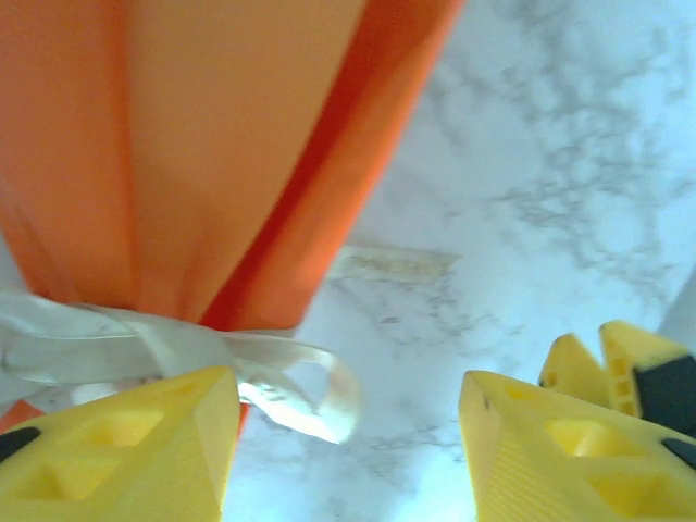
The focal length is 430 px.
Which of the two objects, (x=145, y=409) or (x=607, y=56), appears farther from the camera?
(x=607, y=56)

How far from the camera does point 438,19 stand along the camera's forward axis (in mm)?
150

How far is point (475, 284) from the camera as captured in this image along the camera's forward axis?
1.145 feet

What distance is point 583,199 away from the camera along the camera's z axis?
385 mm

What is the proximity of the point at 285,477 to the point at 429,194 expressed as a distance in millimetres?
232

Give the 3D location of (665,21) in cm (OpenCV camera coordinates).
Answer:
(27.3, -20.4, 36.2)

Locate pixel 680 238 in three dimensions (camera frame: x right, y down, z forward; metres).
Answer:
(0.395, -0.024, 0.499)

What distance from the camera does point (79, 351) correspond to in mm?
147

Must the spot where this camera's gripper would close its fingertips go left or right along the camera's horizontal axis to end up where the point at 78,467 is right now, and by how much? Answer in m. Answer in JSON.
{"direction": "left", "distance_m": 0.039}

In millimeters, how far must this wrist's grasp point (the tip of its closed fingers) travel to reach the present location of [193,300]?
97

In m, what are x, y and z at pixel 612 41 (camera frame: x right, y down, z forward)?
(0.215, -0.175, 0.339)

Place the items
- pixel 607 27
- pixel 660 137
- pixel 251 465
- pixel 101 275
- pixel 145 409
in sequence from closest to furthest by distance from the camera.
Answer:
pixel 145 409 → pixel 101 275 → pixel 251 465 → pixel 607 27 → pixel 660 137

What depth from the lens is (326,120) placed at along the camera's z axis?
6.24 inches

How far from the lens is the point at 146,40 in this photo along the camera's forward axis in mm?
144

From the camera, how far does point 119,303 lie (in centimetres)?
15.5

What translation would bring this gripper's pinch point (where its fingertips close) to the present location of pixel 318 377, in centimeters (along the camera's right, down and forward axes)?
(-2.1, 5.4, 20.4)

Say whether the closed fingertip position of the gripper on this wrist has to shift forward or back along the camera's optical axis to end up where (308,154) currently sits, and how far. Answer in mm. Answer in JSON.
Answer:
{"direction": "forward", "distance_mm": 65}

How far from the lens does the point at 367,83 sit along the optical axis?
0.506 feet

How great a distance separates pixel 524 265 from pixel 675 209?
0.803 ft

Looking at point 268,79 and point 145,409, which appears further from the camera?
point 268,79

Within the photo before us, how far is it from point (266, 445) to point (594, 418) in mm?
266

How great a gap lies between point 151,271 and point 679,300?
2.105ft

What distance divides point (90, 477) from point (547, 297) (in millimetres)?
413

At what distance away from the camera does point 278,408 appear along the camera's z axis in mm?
173

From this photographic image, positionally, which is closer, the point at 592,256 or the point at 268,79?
the point at 268,79

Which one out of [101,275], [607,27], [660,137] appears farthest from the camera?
[660,137]

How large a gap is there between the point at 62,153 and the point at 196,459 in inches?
4.58
